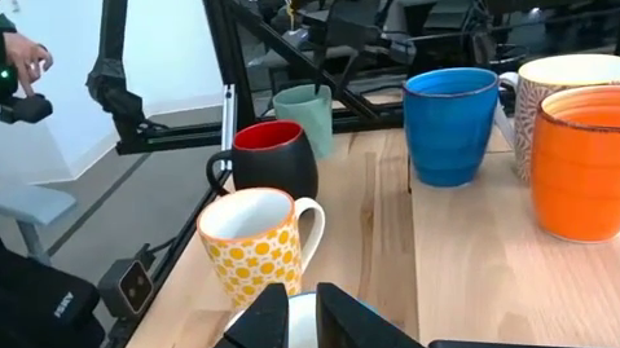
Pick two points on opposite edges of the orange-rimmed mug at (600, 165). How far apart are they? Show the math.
Actual span ≈ 12.3 cm
Edges: (600, 86), (600, 241)
Span in the image = 241 − 86 = 155 px
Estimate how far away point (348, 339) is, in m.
0.07
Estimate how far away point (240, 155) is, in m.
0.48
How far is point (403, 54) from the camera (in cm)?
52.4
